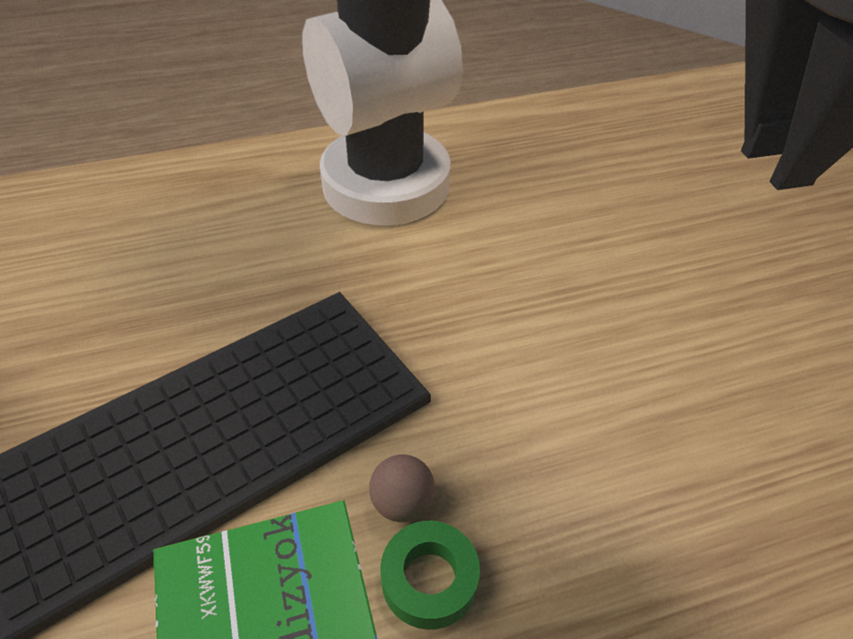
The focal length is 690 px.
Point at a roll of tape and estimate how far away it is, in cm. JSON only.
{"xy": [419, 603], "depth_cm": 39.8}
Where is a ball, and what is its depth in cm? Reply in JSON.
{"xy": [402, 488], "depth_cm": 42.3}
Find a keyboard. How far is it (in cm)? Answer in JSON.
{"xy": [187, 456], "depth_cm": 46.3}
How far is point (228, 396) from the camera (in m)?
0.500
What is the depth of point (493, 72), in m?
2.316
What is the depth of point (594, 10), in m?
2.648
